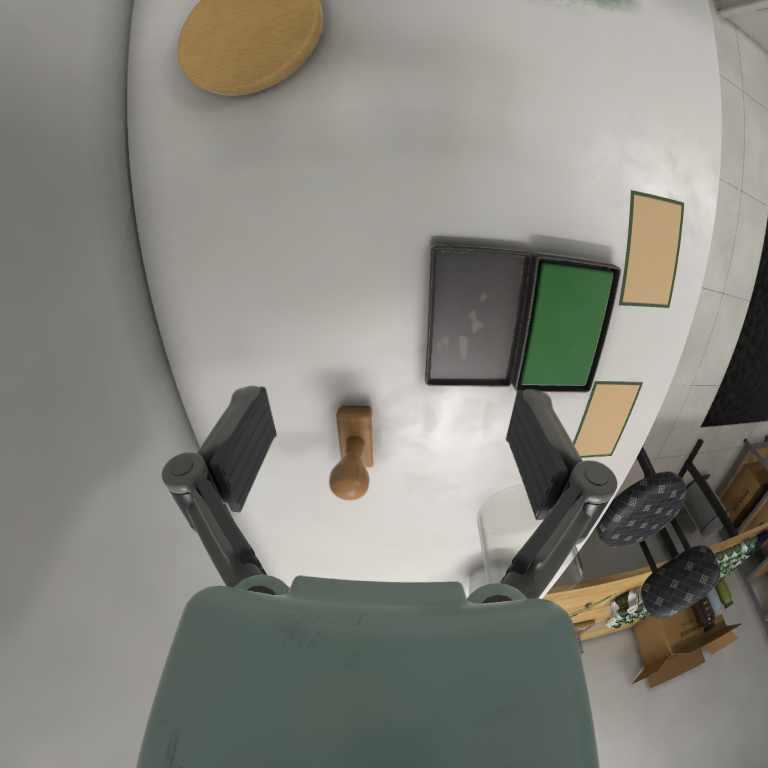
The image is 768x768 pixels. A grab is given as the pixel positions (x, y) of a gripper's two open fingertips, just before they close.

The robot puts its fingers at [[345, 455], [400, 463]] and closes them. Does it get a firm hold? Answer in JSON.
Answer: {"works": false, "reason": "finger_hits_object"}

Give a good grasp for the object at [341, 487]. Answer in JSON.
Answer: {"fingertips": [[320, 465], [384, 468]]}

